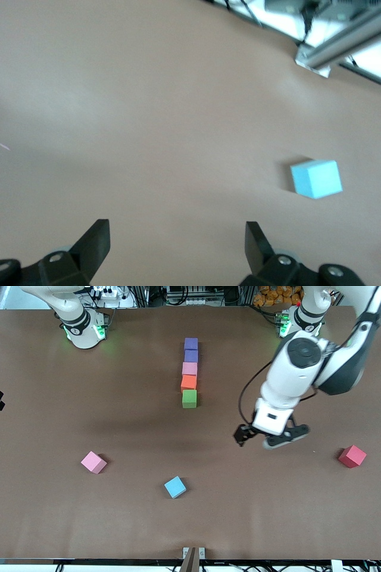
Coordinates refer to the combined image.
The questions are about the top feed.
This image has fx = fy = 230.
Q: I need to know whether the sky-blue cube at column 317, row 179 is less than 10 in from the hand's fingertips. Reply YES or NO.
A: NO
